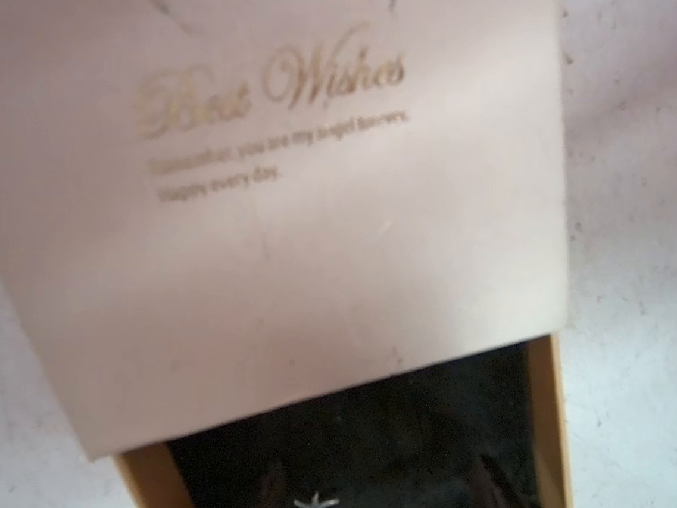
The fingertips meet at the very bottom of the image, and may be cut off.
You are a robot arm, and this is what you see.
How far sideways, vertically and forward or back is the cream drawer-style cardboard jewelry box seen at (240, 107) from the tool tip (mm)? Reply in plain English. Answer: Go 20 millimeters left, 80 millimeters up and 3 millimeters forward.
